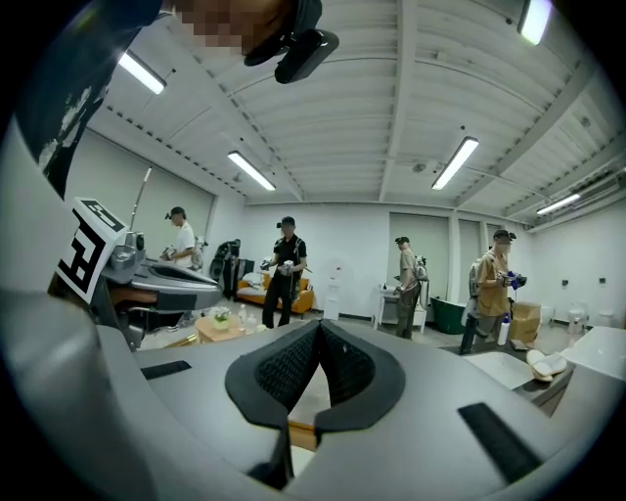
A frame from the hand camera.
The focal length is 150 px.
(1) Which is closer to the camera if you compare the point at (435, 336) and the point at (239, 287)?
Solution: the point at (435, 336)
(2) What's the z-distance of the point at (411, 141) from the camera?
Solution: around 1.53 metres
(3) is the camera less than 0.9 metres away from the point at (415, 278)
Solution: no
